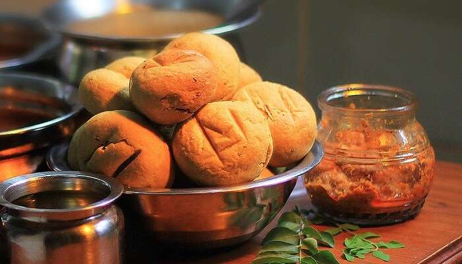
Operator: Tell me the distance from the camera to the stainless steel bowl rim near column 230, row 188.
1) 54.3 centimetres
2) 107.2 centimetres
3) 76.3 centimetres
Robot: 3
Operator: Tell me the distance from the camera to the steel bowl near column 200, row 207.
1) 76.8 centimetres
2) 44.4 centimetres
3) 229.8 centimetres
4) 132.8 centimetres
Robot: 1
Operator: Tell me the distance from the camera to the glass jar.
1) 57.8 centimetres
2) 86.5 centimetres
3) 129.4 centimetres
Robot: 2
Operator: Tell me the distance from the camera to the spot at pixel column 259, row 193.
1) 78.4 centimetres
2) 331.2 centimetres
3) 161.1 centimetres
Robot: 1
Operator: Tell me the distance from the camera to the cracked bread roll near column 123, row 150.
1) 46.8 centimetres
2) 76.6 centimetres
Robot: 2
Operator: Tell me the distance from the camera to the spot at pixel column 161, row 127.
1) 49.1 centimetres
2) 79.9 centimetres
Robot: 2
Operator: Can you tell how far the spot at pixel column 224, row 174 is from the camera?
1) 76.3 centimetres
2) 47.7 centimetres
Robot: 1
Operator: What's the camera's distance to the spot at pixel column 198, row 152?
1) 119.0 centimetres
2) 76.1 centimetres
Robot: 2
